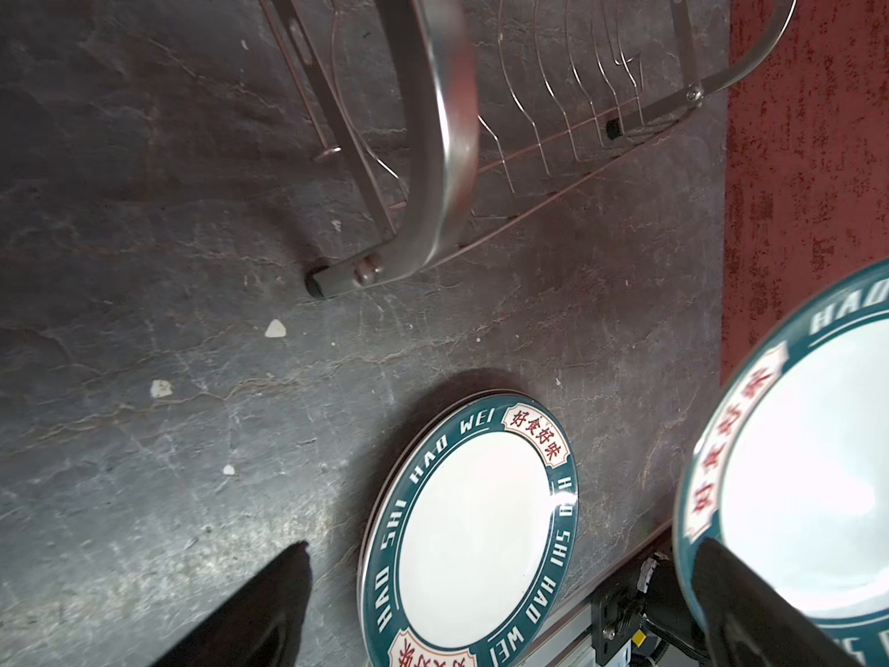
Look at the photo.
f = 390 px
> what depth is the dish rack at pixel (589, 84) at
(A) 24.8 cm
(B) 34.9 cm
(B)
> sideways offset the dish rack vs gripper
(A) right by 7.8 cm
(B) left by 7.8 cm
(A)
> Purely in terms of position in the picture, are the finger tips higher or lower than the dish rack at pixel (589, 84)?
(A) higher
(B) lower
(B)
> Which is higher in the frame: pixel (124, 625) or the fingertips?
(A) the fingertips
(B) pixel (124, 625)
(A)
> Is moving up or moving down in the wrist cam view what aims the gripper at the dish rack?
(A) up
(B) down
(A)
